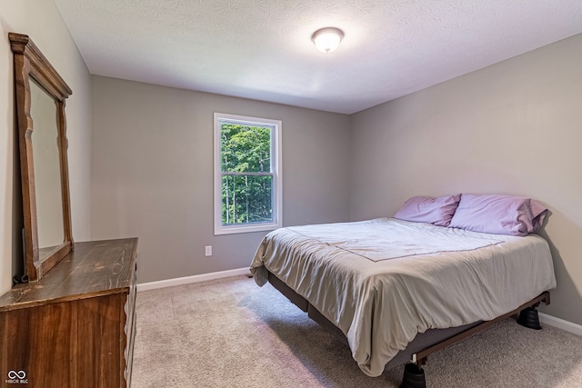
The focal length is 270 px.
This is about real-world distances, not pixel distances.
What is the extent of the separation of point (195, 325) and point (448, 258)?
6.57 feet

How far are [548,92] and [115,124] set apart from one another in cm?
415

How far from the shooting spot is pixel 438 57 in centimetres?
247

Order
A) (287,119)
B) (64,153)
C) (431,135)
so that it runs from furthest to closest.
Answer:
(287,119)
(431,135)
(64,153)

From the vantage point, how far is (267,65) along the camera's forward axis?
2.62 m

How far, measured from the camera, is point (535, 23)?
6.41 ft

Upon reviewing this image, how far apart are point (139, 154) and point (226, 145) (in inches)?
40.3

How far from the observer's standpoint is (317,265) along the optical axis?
1.78 meters

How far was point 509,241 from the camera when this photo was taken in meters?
1.99

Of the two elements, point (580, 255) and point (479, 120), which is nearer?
point (580, 255)

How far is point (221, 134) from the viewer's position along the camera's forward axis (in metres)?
3.49

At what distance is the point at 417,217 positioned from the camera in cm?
299

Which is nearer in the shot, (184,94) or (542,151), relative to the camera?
(542,151)

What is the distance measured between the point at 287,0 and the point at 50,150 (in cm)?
165

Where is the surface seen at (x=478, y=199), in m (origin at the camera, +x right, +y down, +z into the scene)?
(1.82, 0.05, 2.58)

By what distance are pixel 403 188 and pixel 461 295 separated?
2.18m

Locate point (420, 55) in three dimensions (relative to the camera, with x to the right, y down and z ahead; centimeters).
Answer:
(118, -126, 243)

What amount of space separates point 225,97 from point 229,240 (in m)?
1.85

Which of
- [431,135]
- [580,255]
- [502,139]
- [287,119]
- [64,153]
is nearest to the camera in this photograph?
[64,153]

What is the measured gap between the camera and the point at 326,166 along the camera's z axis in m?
4.25

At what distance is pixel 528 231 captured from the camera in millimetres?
2154

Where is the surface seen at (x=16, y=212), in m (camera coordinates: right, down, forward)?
(-1.14, 0.08, 1.10)

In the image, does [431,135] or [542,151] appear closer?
[542,151]
